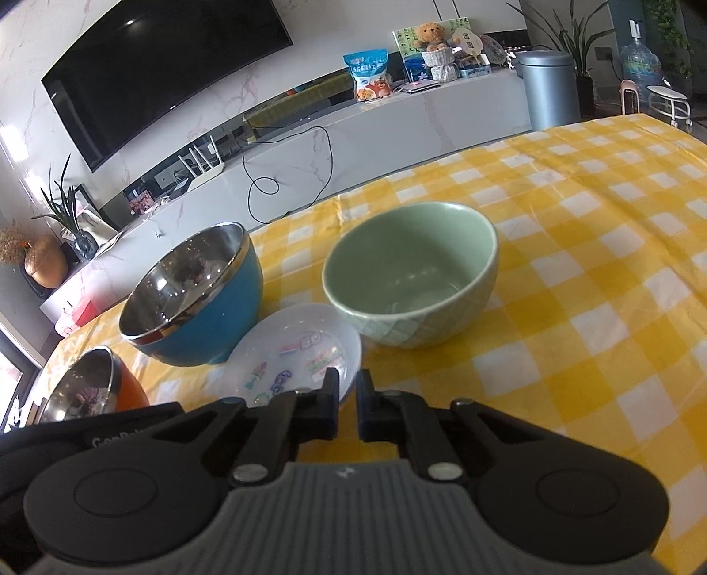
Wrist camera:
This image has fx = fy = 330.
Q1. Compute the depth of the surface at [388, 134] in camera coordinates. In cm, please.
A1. 125.5 centimetres

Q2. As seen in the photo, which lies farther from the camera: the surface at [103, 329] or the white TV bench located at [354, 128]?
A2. the white TV bench located at [354, 128]

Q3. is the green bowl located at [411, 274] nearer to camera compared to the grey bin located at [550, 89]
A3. yes

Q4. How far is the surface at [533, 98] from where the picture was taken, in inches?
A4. 41.3 inches

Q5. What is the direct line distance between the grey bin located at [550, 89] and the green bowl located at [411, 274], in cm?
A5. 134.0 centimetres

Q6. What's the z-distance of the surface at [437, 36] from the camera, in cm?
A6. 109.7 centimetres

